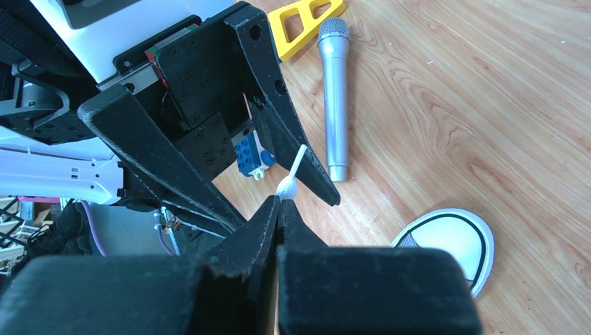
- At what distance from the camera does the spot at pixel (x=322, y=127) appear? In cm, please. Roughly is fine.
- ~45 centimeters
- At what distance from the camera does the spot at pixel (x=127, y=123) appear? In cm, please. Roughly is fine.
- ~13 centimeters
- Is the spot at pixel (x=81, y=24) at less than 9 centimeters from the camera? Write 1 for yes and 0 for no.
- 0
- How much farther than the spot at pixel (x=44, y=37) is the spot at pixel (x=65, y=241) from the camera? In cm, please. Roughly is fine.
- ~60 centimeters
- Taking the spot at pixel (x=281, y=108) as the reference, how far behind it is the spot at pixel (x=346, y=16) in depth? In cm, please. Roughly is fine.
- ~29 centimeters
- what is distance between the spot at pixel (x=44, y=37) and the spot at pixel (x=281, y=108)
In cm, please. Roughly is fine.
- ~13 centimeters
